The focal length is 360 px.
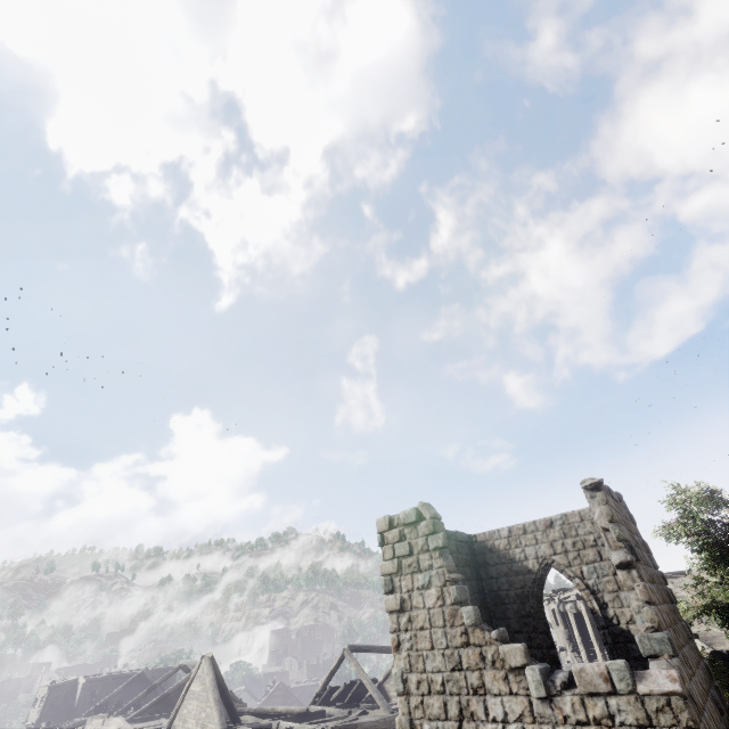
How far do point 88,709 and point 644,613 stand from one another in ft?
171

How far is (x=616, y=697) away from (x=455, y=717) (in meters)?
3.42

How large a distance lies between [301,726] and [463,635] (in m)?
16.5

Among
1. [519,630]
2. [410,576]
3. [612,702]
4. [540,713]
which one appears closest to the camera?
[612,702]

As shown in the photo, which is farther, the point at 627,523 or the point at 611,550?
the point at 627,523

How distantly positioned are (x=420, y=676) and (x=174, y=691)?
2895 cm

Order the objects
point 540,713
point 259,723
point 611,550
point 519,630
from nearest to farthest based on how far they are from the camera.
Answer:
point 540,713 < point 611,550 < point 519,630 < point 259,723

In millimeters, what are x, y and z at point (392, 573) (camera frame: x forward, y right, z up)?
(10312, 790, -5914)

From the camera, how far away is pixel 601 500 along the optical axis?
9.30 metres

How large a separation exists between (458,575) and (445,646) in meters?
1.53

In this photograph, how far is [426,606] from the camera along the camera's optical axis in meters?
9.36

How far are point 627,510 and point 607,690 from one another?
6.50 m

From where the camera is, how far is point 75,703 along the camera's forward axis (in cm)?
3556

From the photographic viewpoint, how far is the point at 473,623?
27.8 feet

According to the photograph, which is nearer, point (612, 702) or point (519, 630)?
point (612, 702)

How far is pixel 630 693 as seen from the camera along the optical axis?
254 inches

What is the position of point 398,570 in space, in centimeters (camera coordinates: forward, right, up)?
(1025, 94, -578)

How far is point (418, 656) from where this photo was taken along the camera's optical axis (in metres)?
8.99

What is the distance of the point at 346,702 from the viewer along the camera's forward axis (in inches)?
1033

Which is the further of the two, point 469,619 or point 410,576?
point 410,576

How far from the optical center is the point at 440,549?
9.77 meters

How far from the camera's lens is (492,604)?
43.7 ft

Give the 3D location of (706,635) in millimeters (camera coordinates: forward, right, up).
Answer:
(16203, 15216, -12026)
